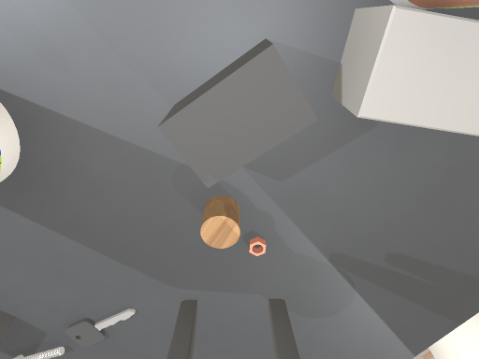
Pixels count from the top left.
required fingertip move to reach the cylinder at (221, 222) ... Left 0.6 centimetres, up 0.4 centimetres, forward 5.2 centimetres.
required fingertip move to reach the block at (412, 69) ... Right 6.4 centimetres, up 8.1 centimetres, forward 2.9 centimetres.
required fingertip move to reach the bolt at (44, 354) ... Left 13.9 centimetres, down 12.2 centimetres, forward 7.4 centimetres.
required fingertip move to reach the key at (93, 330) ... Left 10.0 centimetres, down 10.0 centimetres, forward 7.5 centimetres.
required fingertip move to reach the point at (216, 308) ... Left 1.2 centimetres, down 8.2 centimetres, forward 7.6 centimetres.
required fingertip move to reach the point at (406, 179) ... Right 9.7 centimetres, up 1.8 centimetres, forward 7.0 centimetres.
